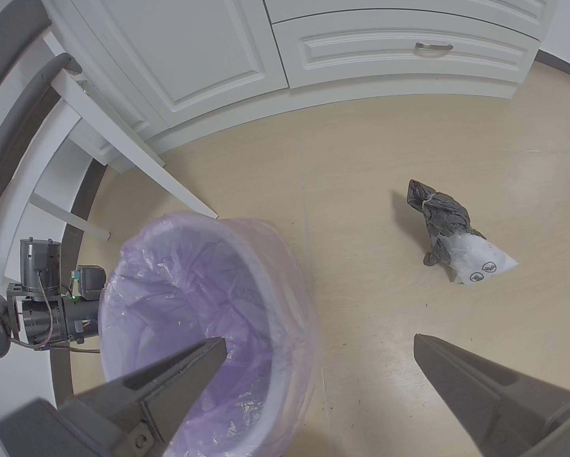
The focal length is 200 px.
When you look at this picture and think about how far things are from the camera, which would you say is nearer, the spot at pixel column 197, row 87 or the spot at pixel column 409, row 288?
the spot at pixel column 409, row 288

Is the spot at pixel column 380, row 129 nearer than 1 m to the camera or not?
yes

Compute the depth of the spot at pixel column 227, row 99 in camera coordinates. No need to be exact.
0.53 m

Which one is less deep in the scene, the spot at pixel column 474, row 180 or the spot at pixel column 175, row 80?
the spot at pixel column 474, row 180

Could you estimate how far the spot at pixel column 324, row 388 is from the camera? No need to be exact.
0.29 m

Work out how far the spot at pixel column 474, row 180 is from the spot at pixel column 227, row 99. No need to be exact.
0.68 m

